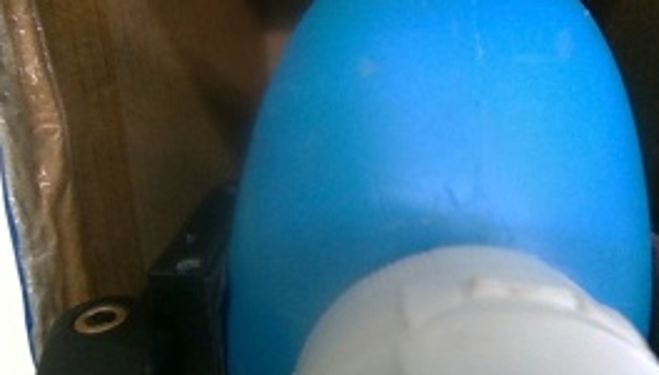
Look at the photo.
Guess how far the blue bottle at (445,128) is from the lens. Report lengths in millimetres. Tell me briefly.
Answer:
Roughly 71 mm from the viewpoint.
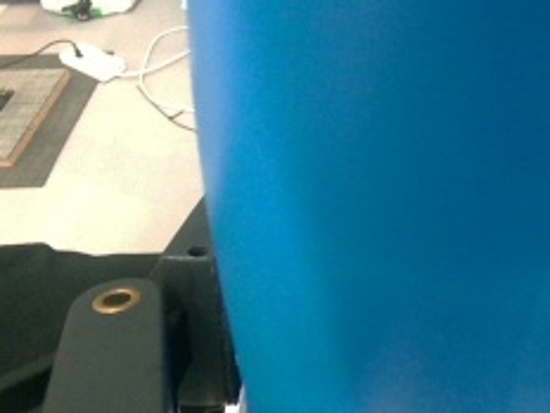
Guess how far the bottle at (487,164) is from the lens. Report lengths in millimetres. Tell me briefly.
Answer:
Roughly 40 mm from the viewpoint.
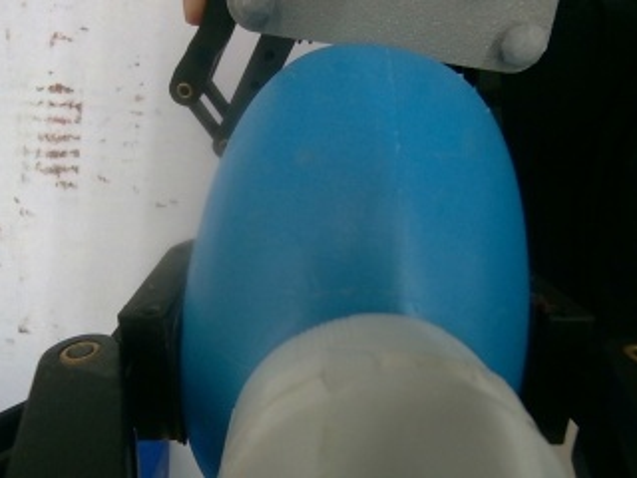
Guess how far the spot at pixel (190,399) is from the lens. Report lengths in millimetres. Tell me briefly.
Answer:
Roughly 76 mm from the viewpoint.
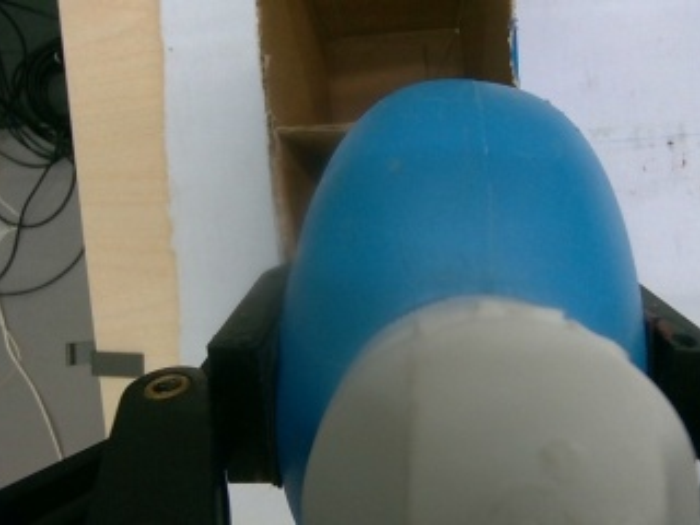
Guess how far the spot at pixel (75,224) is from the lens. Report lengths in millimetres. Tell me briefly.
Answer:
Roughly 1047 mm from the viewpoint.
